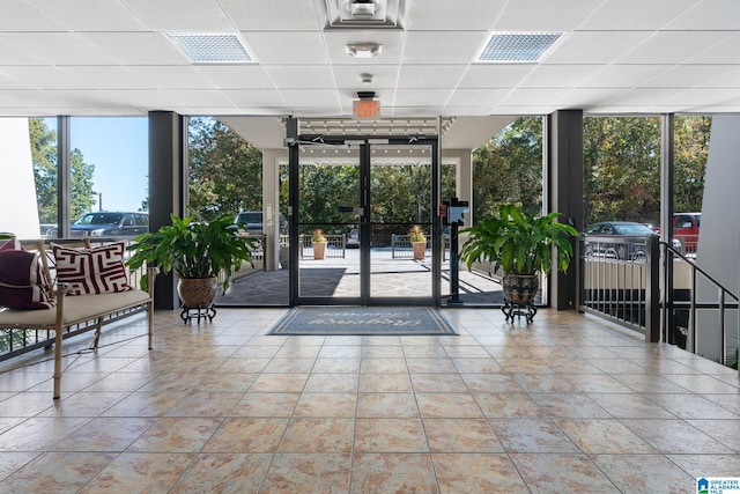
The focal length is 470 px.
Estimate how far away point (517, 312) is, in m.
5.17
